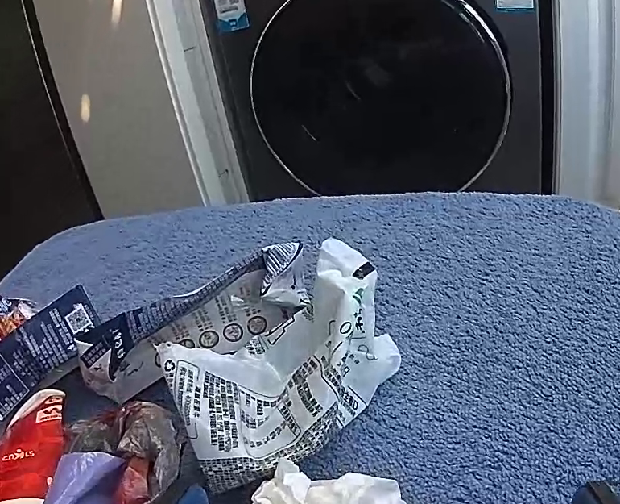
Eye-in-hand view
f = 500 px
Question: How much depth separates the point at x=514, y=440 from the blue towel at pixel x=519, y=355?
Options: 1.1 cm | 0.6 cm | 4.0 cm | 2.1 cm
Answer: 4.0 cm

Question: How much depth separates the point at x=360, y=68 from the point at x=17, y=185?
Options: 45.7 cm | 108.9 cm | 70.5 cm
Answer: 45.7 cm

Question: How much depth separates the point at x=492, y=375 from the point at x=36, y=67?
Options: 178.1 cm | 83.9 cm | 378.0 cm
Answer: 83.9 cm

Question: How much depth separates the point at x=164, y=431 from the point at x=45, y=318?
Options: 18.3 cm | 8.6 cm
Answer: 8.6 cm

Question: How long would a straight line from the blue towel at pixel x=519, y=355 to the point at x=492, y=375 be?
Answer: 1.9 cm

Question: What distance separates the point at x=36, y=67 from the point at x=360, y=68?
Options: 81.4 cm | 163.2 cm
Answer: 81.4 cm

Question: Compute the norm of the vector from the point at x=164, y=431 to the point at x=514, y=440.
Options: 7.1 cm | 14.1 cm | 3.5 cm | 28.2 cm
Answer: 14.1 cm

